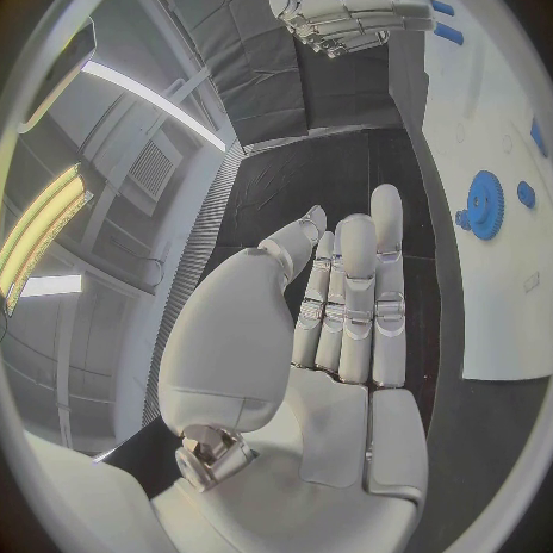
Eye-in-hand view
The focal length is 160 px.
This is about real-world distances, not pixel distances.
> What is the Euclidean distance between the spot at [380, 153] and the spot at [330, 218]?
roughly 491 millimetres
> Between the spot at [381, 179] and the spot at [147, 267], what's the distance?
roughly 2187 millimetres
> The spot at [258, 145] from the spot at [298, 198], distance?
roughly 865 millimetres
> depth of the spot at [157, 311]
roughly 1236 millimetres
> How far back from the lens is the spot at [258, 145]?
roughly 1391 millimetres
